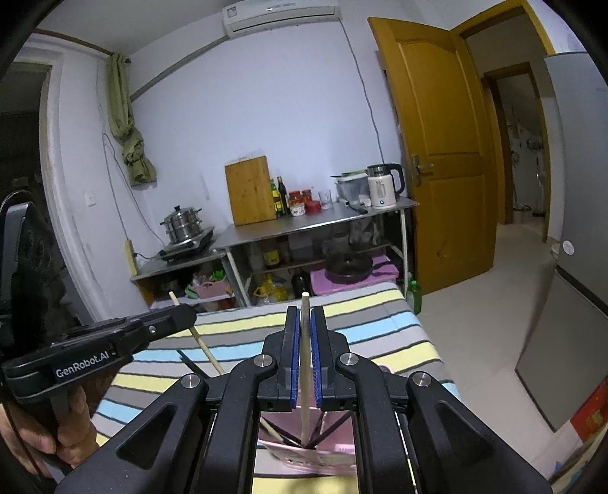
Range to the white kettle at <382, 186>? Write numbers in words. four feet
hey which is further back, the surface at <434, 225> or the surface at <378, 235> the surface at <378, 235>
Tell me the distance from the viewpoint to the cutting board at <249, 194>. Write numbers in words. five feet
Not the pixel distance, the real one: how far is the white kettle at <382, 186> from the cutting board at <249, 194>? Write numbers in words. three feet
distance from camera to the metal shelf at <304, 228>? Write numbers in words. four feet
Hey, which is nearer the camera, the surface at <472, 357> or the steamer pot at <182, 224>? the surface at <472, 357>
